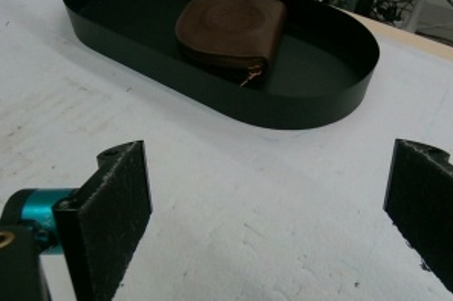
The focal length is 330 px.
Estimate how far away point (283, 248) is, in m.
0.178
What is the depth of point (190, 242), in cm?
17.8
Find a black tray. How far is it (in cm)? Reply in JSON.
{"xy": [285, 100], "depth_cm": 21.8}
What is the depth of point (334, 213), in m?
0.195
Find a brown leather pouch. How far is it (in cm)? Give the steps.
Location: (228, 25)
Opposite edges: (178, 21), (278, 47)
Size in pixels = sqrt((278 - 178)^2 + (47 - 21)^2) = 103 px
True size ≈ 8.4 cm
Depth = focal length * true size / size in pixels = 330 * 8.4 / 103 = 26.9 cm
